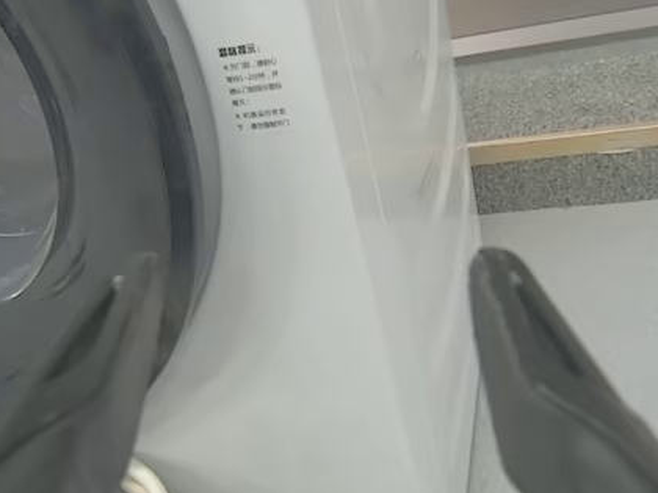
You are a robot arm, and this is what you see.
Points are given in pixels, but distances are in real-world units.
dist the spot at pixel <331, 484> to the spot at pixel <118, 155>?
28.5 centimeters.
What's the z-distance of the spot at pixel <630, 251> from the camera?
101.4 centimeters.
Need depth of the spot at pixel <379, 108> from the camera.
49.3 centimeters.
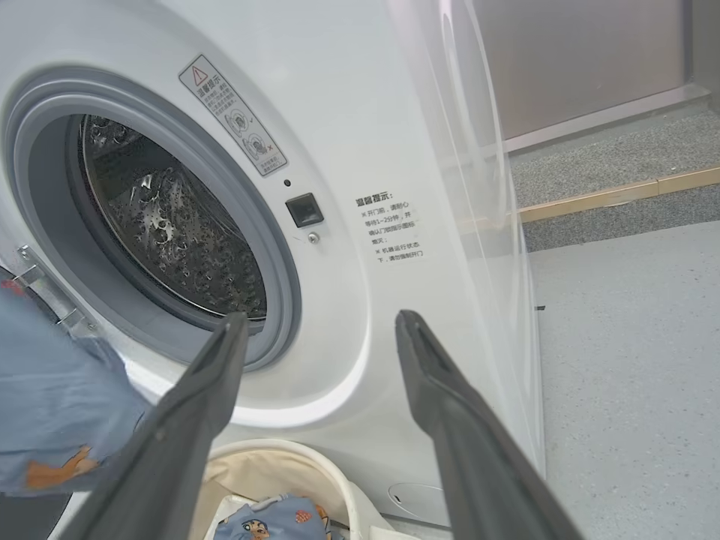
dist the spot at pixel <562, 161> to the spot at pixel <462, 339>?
89.0 centimeters.
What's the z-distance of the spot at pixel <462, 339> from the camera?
26.7 centimeters.
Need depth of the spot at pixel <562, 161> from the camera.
97.2 centimeters.
